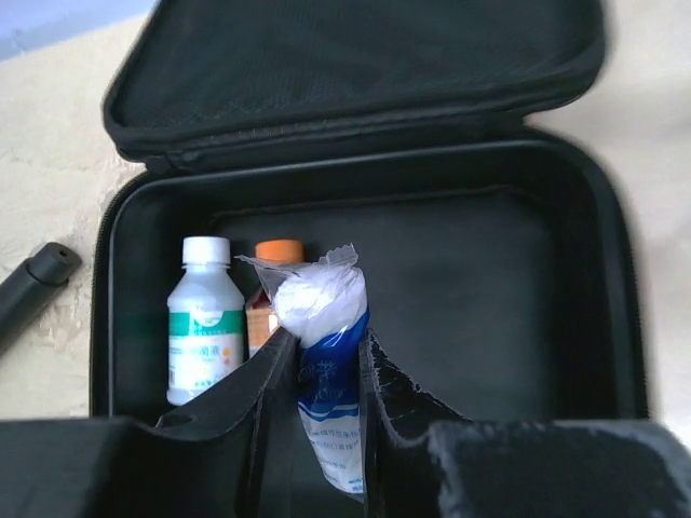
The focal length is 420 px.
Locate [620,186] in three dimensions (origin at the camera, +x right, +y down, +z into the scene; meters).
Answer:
(0.160, -0.045, 0.248)

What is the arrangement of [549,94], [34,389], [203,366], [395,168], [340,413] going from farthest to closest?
[34,389] → [203,366] → [395,168] → [549,94] → [340,413]

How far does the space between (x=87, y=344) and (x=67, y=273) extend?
5.6 cm

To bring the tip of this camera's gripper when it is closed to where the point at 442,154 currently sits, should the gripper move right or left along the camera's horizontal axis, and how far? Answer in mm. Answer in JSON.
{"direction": "right", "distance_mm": 51}

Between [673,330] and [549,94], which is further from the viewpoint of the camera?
[673,330]

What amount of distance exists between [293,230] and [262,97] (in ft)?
0.316

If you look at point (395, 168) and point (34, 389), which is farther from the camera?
point (34, 389)

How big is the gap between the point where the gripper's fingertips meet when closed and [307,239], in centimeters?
14.4

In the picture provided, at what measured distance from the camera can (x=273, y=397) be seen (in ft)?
0.294

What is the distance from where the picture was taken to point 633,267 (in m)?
0.167

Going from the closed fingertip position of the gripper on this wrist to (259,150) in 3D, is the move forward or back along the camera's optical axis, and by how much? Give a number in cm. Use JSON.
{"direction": "forward", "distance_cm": 5.9}

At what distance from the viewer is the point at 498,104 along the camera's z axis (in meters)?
0.183

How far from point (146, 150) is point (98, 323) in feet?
0.309

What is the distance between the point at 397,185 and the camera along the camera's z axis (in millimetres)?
251

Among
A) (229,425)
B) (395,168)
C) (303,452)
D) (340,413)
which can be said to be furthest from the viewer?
(303,452)

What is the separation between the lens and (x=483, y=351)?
0.253m

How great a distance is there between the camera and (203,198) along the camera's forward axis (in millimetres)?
256

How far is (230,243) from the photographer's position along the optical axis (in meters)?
0.295

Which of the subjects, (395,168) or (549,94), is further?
(395,168)

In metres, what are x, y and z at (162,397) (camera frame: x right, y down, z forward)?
(-0.116, 0.082, 0.254)

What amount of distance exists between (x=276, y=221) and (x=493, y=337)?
0.160 meters

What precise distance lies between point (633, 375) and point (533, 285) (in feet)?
0.289

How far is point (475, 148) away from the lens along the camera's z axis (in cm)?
19.7

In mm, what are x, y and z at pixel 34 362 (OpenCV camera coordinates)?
(-251, 79, 328)

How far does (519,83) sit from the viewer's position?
6.95 inches

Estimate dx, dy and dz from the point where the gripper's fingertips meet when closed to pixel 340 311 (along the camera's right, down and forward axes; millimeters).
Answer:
(5, -10, -21)

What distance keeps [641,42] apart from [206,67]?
25.9 cm
